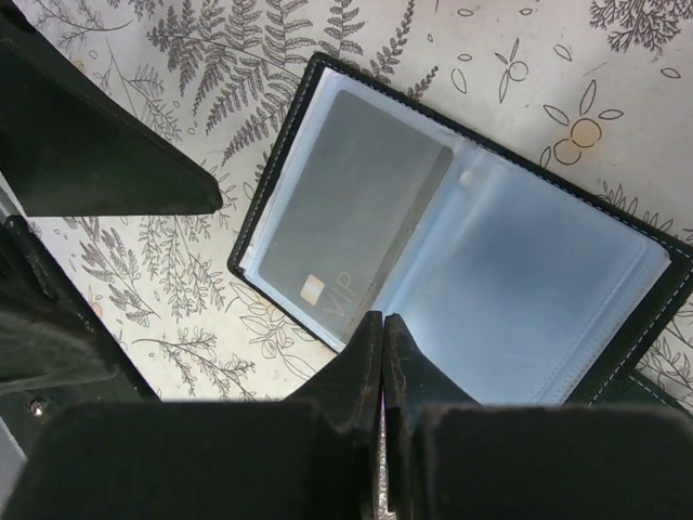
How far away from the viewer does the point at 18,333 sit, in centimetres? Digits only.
9.8
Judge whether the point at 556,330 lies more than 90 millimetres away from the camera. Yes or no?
yes
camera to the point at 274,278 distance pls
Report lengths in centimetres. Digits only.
20.9
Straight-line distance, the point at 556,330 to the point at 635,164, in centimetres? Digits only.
5.8
